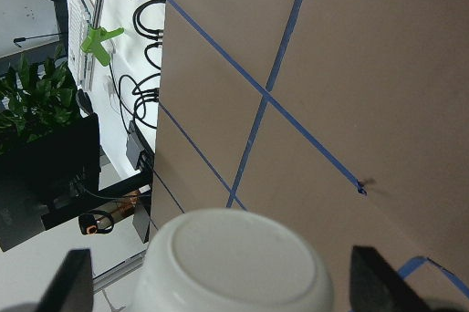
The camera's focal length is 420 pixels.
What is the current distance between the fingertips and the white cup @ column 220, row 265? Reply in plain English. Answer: The separation between the fingertips and the white cup @ column 220, row 265 measures 38 mm.
